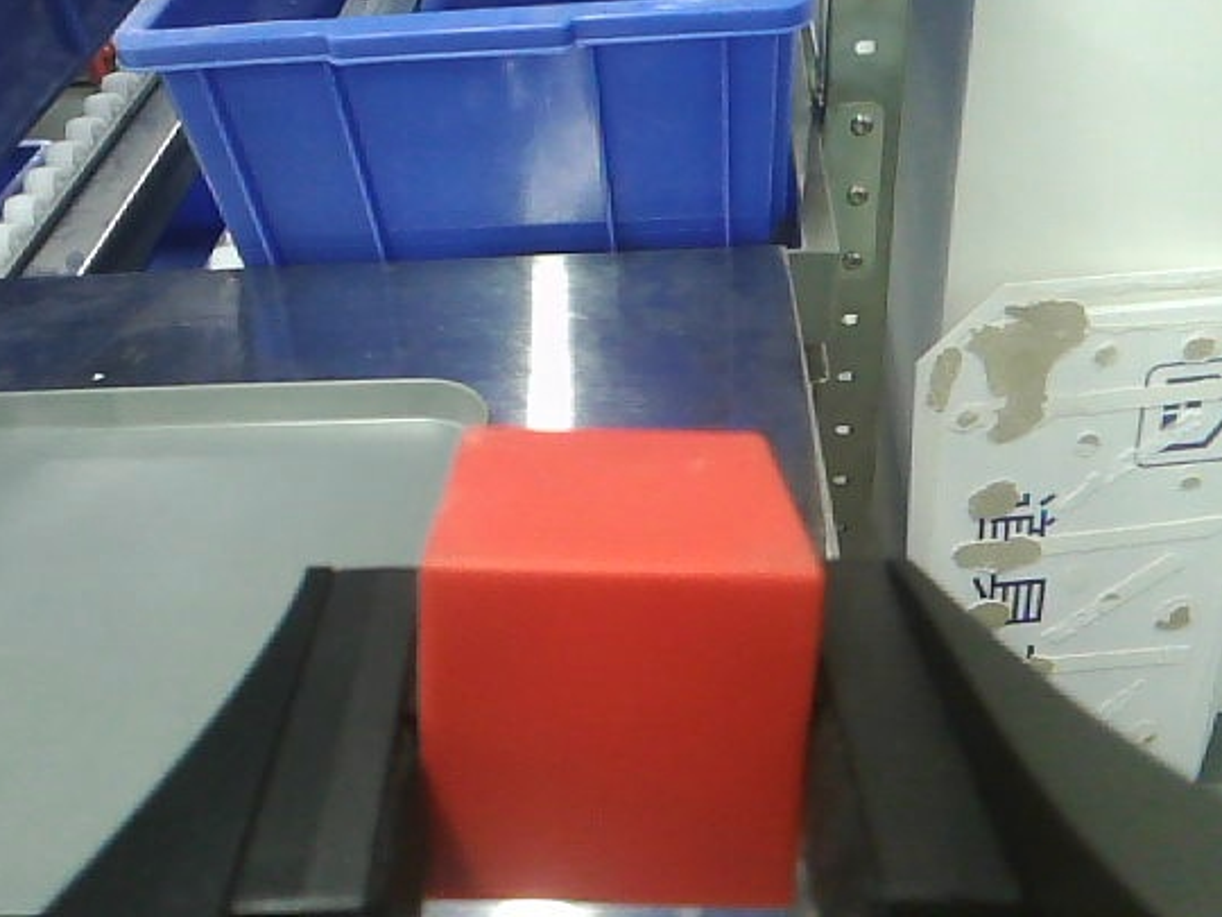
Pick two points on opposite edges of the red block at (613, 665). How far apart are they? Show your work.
Actual size ≈ 3.1 cm
Opposite edges: (419, 660), (812, 671)
Size in pixels = √((812 - 419)² + (671 - 660)²) = 393 px
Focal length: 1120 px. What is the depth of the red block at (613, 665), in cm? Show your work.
Depth = focal length · actual size / size in pixels = 1120 · 3.1 / 393 = 8.8 cm
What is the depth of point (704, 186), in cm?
60.0
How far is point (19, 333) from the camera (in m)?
0.59
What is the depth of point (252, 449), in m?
0.48
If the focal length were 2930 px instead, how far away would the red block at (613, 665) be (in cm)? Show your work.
Depth = focal length · actual size / size in pixels = 2930 · 3.1 / 393 = 23.1 cm
